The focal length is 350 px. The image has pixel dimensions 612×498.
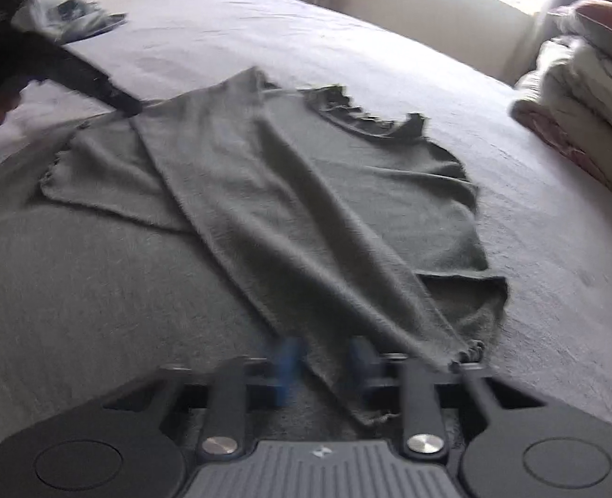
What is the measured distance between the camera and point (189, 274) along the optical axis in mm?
175

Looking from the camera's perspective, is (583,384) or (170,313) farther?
(583,384)

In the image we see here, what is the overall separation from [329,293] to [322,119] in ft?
0.81

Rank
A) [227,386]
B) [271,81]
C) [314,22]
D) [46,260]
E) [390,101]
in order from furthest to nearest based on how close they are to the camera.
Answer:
[314,22] → [390,101] → [271,81] → [46,260] → [227,386]

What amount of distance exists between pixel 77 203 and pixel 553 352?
0.34m

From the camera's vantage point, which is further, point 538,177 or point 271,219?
point 538,177

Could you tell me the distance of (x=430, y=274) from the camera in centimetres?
21.0

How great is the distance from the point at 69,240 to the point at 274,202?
0.14m

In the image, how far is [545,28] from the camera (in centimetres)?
146.2

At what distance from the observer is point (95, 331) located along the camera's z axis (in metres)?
0.14

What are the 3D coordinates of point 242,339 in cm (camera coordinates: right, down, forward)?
(-3.0, 4.2, 15.6)

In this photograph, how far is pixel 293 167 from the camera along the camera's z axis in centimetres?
25.5

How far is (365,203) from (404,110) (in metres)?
0.29

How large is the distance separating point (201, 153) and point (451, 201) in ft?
0.72

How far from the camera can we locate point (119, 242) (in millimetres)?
180

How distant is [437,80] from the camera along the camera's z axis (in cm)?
73.3

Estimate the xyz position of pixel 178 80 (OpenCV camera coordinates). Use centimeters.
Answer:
(-15.7, -20.7, 37.4)

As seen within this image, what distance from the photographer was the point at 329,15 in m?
1.22

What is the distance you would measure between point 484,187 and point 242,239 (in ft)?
0.95

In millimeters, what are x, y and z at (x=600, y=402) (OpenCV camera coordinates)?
(216, 112, 169)

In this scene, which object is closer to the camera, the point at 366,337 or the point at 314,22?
the point at 366,337

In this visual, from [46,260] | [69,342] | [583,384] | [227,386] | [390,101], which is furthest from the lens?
[390,101]

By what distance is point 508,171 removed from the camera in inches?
16.32
